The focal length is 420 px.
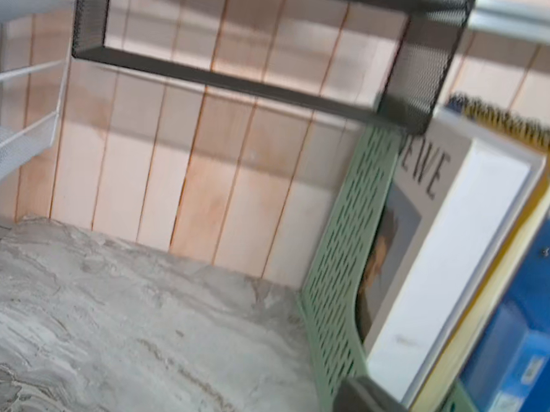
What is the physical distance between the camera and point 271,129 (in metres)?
0.55

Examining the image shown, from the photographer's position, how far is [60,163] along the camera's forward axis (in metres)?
0.53

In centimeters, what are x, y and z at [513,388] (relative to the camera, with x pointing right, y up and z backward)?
(15.7, -11.8, -38.0)

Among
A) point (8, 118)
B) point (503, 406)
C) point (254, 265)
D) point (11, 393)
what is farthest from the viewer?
point (254, 265)

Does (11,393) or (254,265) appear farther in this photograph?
(254,265)

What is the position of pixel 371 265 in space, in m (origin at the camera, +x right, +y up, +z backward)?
(0.082, -0.050, -0.448)

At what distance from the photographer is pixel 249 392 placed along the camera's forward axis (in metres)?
0.44

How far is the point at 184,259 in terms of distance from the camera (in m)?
0.59

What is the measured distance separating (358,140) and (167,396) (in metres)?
0.36

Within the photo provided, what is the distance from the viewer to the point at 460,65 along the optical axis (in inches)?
22.34

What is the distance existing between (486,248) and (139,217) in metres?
0.40

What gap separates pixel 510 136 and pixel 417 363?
17.9cm

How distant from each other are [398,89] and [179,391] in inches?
14.09

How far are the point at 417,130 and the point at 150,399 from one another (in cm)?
32.6

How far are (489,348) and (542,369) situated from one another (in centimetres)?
3.3

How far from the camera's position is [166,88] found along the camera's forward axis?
518 mm

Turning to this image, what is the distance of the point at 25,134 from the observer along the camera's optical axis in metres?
0.40

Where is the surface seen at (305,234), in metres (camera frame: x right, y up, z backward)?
(0.033, -0.034, -0.610)

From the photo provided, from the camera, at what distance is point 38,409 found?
0.32 metres

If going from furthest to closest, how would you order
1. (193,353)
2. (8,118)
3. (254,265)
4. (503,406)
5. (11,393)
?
(254,265) > (8,118) > (193,353) > (503,406) > (11,393)

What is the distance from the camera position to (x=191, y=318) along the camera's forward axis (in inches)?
19.36

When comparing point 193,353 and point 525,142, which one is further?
point 193,353

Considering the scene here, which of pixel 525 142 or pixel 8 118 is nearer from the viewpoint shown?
pixel 525 142
